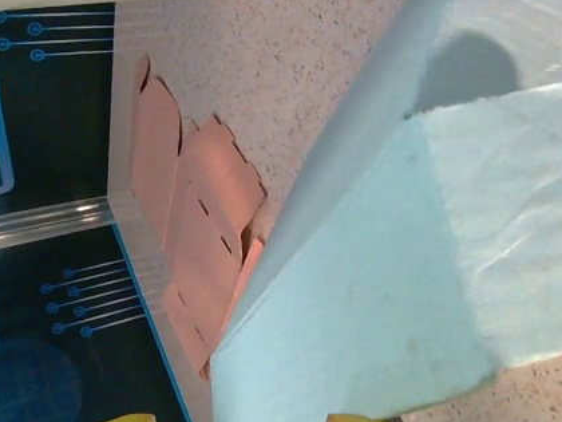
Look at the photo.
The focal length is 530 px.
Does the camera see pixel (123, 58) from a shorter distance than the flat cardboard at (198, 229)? Nope
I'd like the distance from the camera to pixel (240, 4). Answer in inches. 13.9 inches
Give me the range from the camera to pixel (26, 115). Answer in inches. 27.8 inches
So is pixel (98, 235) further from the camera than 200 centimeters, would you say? Nope
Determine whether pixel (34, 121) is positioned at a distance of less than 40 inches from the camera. Yep
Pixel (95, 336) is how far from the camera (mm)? 782 millimeters
